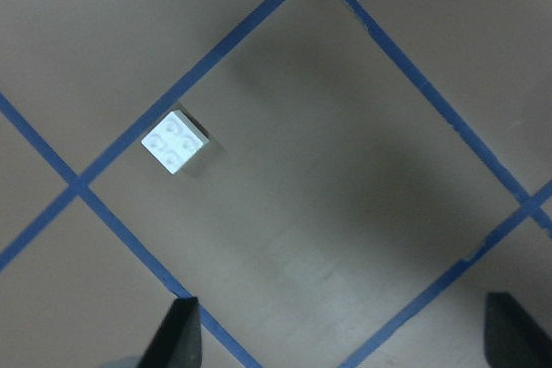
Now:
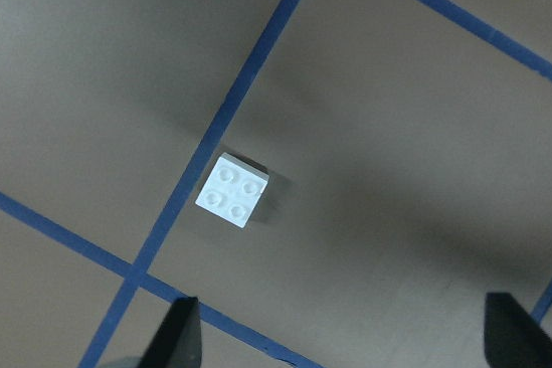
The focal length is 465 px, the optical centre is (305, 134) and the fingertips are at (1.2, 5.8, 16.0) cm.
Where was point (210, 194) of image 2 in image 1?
[154, 139]
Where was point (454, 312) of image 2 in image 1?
[326, 300]
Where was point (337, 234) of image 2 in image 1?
[248, 205]
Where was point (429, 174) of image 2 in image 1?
[338, 181]
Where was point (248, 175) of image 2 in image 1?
[189, 133]
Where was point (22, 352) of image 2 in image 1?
out of view
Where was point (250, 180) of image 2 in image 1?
[190, 138]
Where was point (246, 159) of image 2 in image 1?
[194, 120]
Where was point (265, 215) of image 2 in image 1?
[194, 170]
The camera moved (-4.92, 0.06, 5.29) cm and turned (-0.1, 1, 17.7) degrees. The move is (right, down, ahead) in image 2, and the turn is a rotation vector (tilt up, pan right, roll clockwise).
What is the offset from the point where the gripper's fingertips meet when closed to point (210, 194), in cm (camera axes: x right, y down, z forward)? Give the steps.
In image 1: (154, 139)
Lens distortion: small
Without the rotation = (154, 139) rotated by (0.1, -1, -17.7) degrees = (154, 185)
Parallax in x = 154 - 210 = -56 px
Pixels from centre = 154 - 305 = -151 px
Depth = (focal length × move right - pixels from centre × move ahead) / parallax = (465 × (-4.92) - (-151) × 5.29) / (-56) = (-2287.8 - (-798.79)) / (-56) = -1489.01 / (-56) = 26.6 cm
Right of the camera = (x - centre x) × depth / focal length = (210 - 305) × 26.6 / 465 = -5.4 cm
Down from the camera = (y - centre y) × depth / focal length = (194 - 134) × 26.6 / 465 = 3.4 cm
Offset = (right, down, depth) - fingertips = (-5.4, 3.4, 26.6) - (1.2, 5.8, 16.0) = (-6.6, -2.4, 10.6) cm
Between the fingers? no
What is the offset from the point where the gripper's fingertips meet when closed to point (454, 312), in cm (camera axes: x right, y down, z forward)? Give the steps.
In image 1: (326, 300)
Lens distortion: small
Without the rotation = (326, 300) rotated by (0.1, -1, -17.7) degrees = (367, 286)
Parallax in x = 367 - 454 = -87 px
Pixels from centre = 367 - 305 = 62 px
Depth = (focal length × move right - pixels from centre × move ahead) / parallax = (465 × (-4.92) - 62 × 5.29) / (-87) = (-2287.8 - 327.98) / (-87) = -2615.78 / (-87) = 30.1 cm
Right of the camera = (x - centre x) × depth / focal length = (454 - 305) × 30.1 / 465 = 9.6 cm
Down from the camera = (y - centre y) × depth / focal length = (312 - 134) × 30.1 / 465 = 11.5 cm
Offset = (right, down, depth) - fingertips = (9.6, 11.5, 30.1) - (1.2, 5.8, 16.0) = (8.4, 5.7, 14.1) cm
Between the fingers? no
